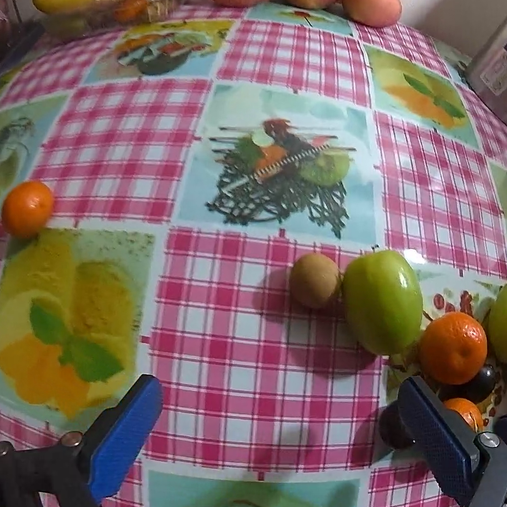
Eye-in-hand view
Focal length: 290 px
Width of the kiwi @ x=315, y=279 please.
2.4cm
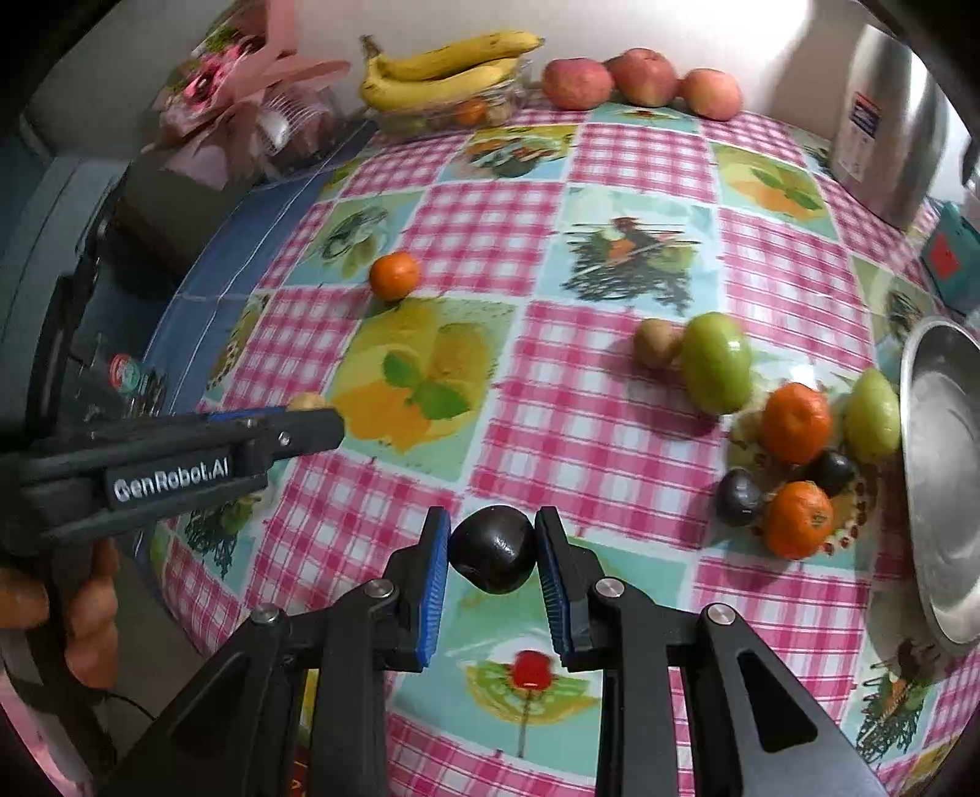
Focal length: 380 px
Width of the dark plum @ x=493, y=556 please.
2.7cm
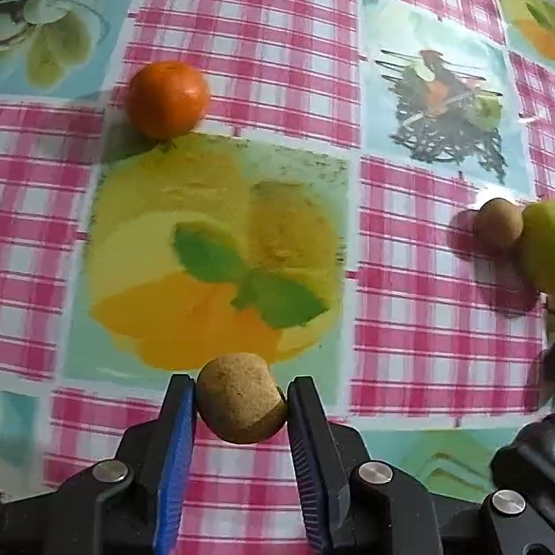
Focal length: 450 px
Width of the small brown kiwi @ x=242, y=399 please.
2.1cm
